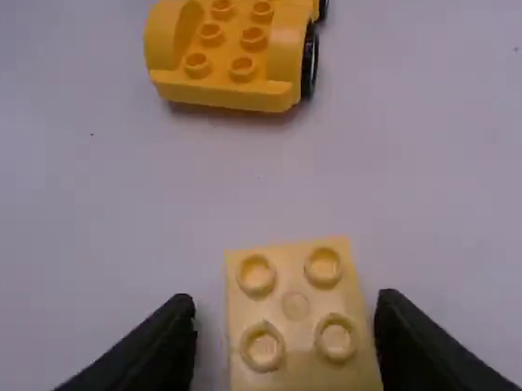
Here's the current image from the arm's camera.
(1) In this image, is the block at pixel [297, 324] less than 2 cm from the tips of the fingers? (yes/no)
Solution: Yes.
